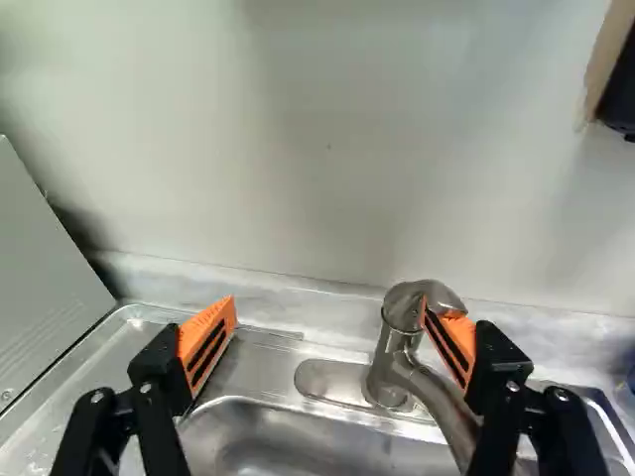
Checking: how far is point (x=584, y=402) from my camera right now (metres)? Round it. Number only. 0.32
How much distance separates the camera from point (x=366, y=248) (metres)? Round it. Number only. 0.34
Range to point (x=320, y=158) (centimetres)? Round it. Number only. 28
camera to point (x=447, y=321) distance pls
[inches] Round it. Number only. 6
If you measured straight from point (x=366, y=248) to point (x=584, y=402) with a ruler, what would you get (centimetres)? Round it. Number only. 38
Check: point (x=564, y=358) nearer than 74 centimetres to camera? yes
